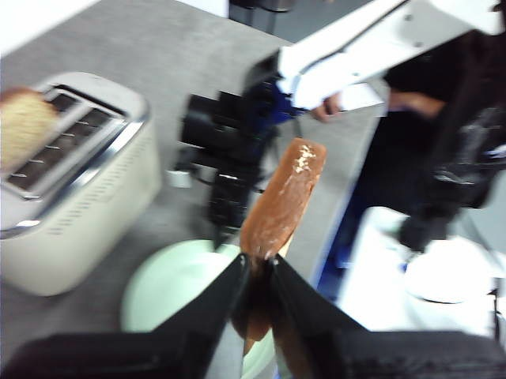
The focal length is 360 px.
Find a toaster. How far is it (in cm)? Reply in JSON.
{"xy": [80, 205], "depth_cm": 40.7}
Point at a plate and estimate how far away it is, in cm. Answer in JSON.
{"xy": [175, 285], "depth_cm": 49.9}
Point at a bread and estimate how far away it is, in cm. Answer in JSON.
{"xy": [285, 198], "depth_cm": 13.2}
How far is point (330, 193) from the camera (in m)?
0.658
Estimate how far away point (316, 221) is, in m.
0.616
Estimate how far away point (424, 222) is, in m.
0.554
